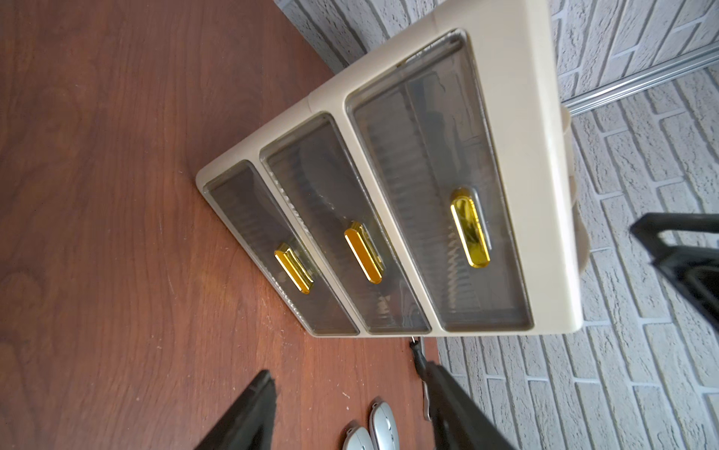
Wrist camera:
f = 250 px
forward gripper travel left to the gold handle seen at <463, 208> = 7.5 cm
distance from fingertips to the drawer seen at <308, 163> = 12.8 cm
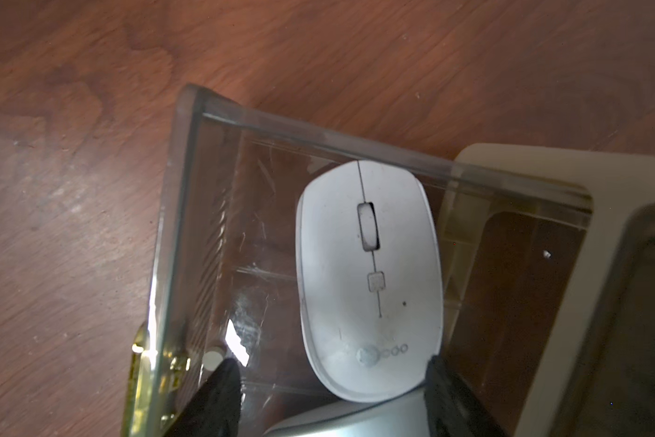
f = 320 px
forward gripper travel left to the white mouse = 2.1 cm
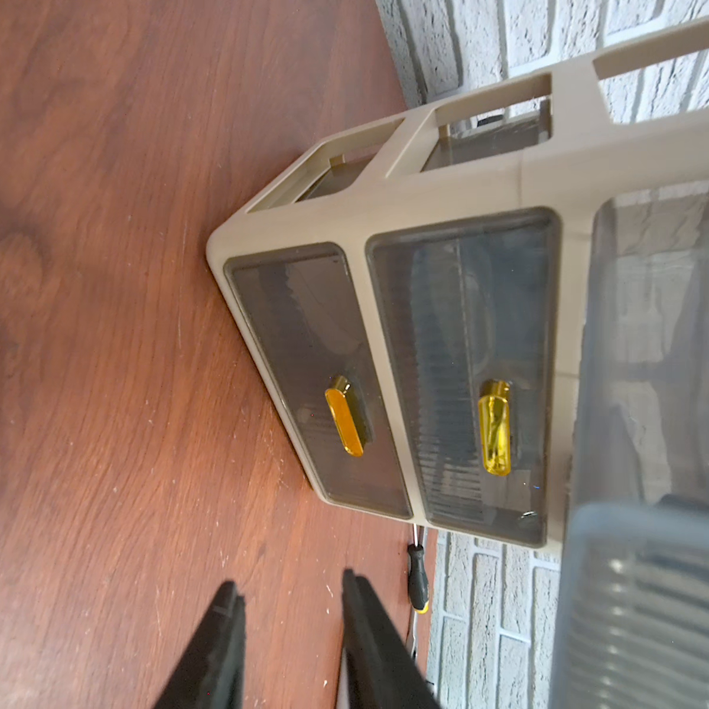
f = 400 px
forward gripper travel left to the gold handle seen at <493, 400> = 8.2 cm
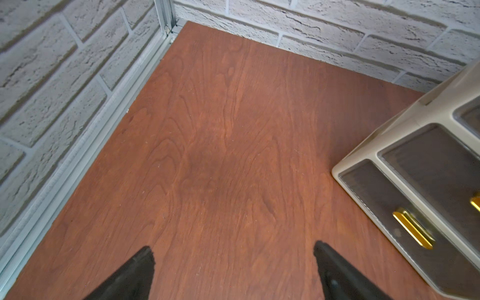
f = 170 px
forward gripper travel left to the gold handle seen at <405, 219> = 9.3 cm
